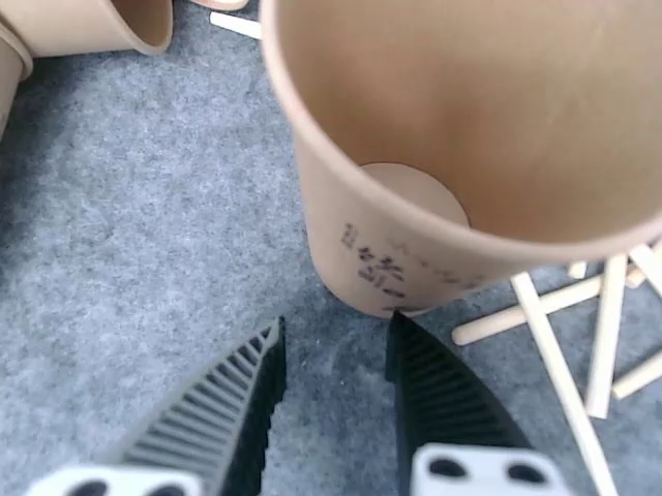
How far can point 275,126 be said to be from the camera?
15.1 cm

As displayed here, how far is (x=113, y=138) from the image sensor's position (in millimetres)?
151

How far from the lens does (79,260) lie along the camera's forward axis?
14.2 centimetres

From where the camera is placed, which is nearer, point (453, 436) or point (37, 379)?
point (453, 436)

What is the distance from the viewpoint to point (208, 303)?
0.139 m

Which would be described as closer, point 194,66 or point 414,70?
point 414,70

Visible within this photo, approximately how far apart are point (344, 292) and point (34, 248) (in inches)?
3.80

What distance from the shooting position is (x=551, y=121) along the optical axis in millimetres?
95

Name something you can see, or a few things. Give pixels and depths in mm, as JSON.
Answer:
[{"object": "upright brown paper cup", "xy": [455, 114], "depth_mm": 114}]

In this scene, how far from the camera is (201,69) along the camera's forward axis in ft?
0.512

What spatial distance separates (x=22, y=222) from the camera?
0.474 feet

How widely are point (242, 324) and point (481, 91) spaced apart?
0.293 ft

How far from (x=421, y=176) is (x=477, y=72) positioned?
42 millimetres

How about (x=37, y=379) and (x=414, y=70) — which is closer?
(x=414, y=70)

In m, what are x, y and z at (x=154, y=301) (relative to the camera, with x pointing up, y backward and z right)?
(-0.016, -0.139, -0.052)

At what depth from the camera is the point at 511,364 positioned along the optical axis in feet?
0.443

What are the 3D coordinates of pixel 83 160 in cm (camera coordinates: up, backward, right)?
(2.8, -14.9, -7.8)

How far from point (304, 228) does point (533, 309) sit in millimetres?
71
